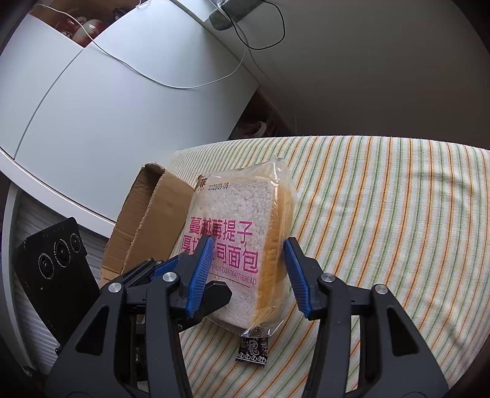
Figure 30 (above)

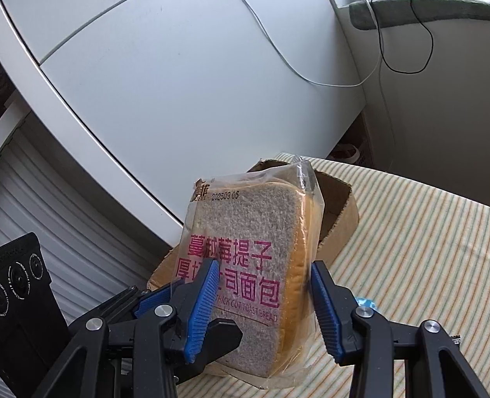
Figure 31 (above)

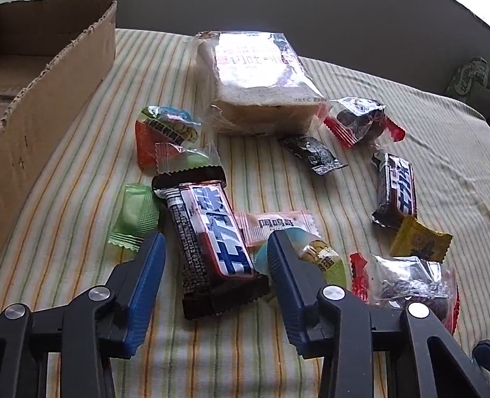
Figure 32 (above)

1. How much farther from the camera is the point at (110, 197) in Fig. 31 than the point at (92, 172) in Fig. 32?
14.5cm
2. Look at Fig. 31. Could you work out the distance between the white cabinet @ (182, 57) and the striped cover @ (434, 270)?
42.9cm
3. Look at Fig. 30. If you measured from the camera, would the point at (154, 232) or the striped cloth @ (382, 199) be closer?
The striped cloth @ (382, 199)
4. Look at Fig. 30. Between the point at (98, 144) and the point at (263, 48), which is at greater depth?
The point at (263, 48)
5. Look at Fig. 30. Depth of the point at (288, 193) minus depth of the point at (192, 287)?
5.0cm
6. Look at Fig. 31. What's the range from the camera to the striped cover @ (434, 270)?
18.3cm
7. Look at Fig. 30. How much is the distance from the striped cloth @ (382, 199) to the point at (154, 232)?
24.7cm
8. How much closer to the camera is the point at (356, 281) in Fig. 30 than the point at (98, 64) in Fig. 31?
14.0cm
